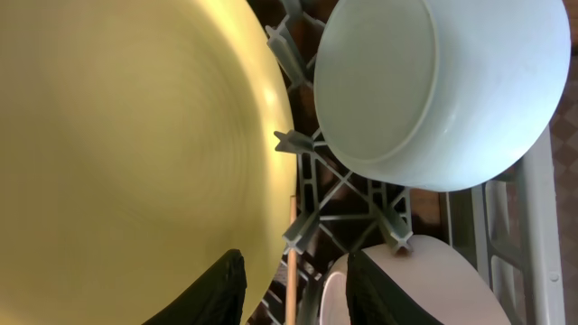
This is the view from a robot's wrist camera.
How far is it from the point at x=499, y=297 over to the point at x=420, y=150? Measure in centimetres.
The distance of the point at x=499, y=297 from the point at x=420, y=150 is about 10.1cm.
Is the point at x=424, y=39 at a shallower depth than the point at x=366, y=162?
Yep
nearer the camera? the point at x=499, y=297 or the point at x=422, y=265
Looking at the point at x=499, y=297 and the point at x=422, y=265, what sits nearer the lens is the point at x=422, y=265.
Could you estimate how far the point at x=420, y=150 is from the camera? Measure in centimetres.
From where the picture was taken, the point at x=420, y=150 is about 11.7cm away.
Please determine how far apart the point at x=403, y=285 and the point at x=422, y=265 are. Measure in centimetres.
The real-world distance between the point at x=403, y=285 and the point at x=422, y=265 is approximately 1.5cm.
